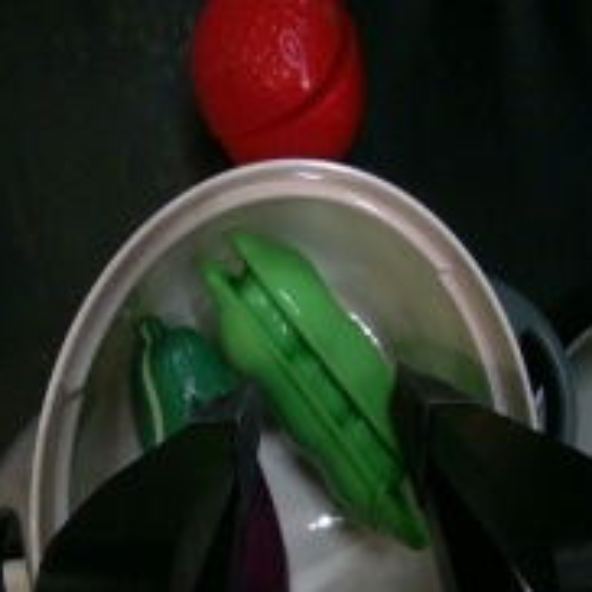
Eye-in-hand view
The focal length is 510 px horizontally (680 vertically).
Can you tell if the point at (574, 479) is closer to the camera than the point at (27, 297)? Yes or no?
Yes
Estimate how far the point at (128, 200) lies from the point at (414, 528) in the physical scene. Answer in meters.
0.122
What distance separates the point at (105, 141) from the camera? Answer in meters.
0.178
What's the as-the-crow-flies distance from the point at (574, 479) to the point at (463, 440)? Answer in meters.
0.021
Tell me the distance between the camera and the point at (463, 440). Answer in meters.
0.098
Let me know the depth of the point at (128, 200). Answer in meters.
0.177
